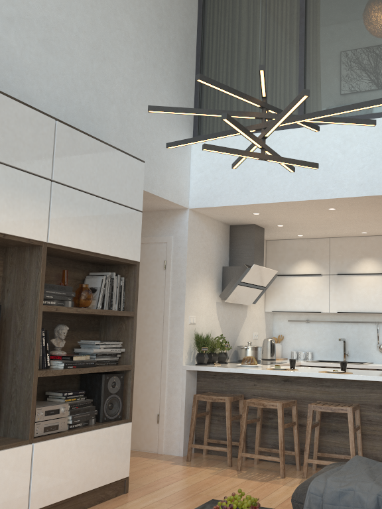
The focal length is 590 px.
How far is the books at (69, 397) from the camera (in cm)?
399.5
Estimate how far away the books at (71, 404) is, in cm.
398.7
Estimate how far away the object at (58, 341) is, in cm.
400.3
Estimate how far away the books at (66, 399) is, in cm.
399.2
